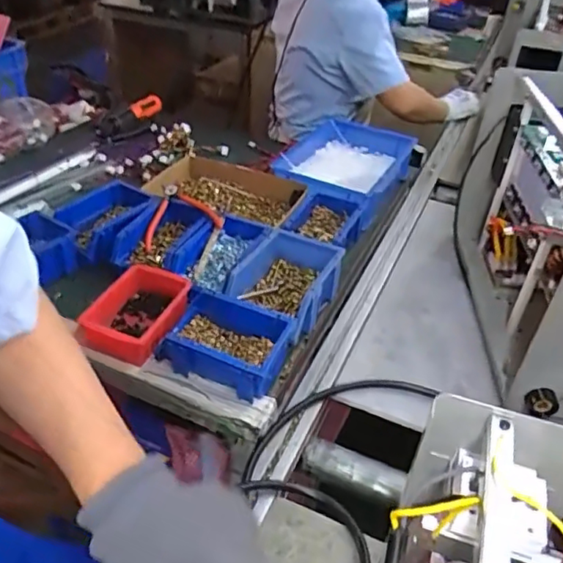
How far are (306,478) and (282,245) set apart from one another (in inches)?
13.97

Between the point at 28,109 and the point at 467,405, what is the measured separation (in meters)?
1.237

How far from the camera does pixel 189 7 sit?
212.2 cm

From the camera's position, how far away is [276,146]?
1.288 metres

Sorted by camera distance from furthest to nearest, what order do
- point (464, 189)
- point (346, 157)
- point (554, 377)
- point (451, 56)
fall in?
point (451, 56) → point (346, 157) → point (464, 189) → point (554, 377)

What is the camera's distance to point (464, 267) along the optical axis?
985mm

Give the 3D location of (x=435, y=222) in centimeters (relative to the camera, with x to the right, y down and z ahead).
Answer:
(30.8, -11.8, 112.4)

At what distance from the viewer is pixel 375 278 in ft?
3.207

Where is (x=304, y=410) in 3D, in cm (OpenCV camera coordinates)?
(3.1, 17.1, 74.6)

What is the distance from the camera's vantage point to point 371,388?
0.771 metres

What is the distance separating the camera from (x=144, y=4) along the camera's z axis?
6.918 feet

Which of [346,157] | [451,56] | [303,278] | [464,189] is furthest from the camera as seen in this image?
[451,56]

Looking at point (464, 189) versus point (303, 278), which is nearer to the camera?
point (303, 278)

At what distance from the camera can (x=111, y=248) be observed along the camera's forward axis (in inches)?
34.25

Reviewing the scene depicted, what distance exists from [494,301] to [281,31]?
3.194 feet

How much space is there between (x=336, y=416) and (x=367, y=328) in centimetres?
18.2

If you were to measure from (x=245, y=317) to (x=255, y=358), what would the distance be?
0.055 metres

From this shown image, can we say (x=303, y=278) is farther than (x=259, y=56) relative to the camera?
No

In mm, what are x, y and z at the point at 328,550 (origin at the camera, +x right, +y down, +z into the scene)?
(49, 285, 597)

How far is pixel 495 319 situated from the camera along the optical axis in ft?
3.060

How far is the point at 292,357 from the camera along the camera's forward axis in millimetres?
779

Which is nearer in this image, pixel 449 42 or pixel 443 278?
pixel 443 278

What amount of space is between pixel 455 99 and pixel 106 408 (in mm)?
1375
